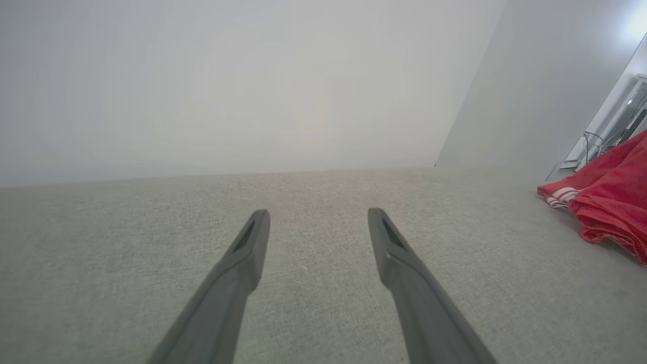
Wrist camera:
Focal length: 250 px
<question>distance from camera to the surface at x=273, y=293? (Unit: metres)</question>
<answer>In this image, the depth of the surface at x=273, y=293 is roughly 0.173 metres.</answer>
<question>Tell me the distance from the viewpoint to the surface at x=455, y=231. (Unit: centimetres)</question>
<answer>In this image, the depth of the surface at x=455, y=231 is roughly 25.0 centimetres.</answer>
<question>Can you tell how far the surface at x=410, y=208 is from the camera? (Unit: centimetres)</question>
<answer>In camera coordinates, the surface at x=410, y=208 has a depth of 27.6 centimetres.</answer>
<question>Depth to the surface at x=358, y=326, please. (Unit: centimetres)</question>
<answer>From the viewpoint of this photo, the surface at x=358, y=326 is 16.1 centimetres away.</answer>
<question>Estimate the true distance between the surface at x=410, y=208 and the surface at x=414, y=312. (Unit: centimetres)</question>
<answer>The distance separating the surface at x=410, y=208 and the surface at x=414, y=312 is roughly 22.7 centimetres.</answer>
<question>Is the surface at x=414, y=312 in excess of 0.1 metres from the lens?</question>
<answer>No.</answer>
